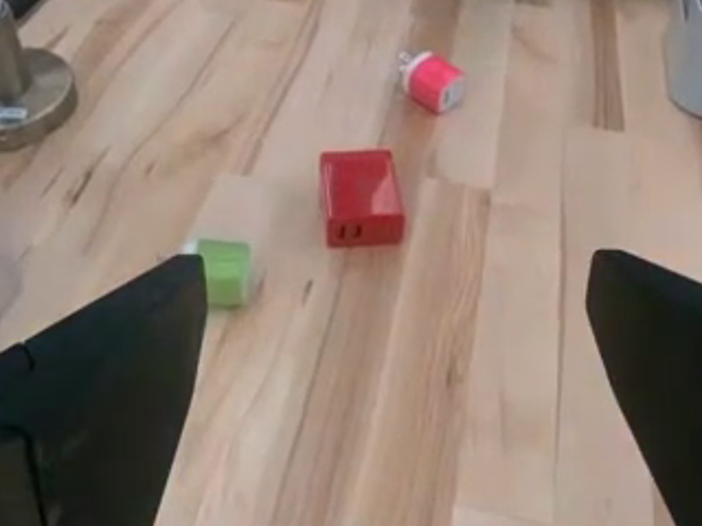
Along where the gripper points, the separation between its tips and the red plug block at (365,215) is 286 mm.
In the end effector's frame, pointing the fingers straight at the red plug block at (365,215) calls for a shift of 2 mm right and 118 mm down.
